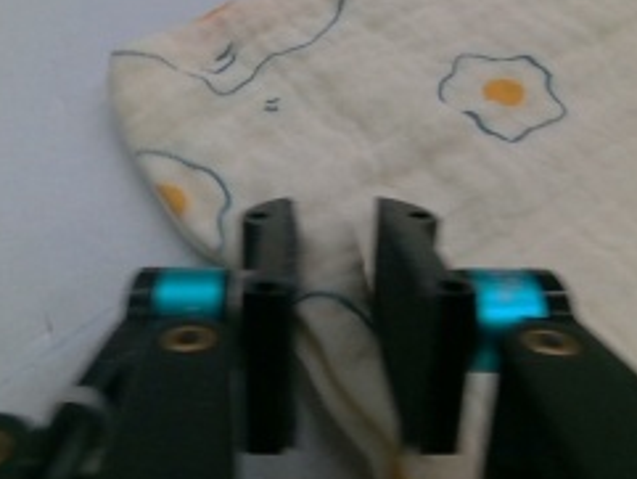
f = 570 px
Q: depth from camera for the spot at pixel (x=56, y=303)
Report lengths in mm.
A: 104
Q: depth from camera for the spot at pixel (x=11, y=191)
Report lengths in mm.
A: 115
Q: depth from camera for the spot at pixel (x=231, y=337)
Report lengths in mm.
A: 70
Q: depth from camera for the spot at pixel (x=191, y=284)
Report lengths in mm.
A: 78
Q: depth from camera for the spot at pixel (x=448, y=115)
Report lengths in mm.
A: 118
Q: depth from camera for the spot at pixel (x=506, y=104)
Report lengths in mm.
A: 132
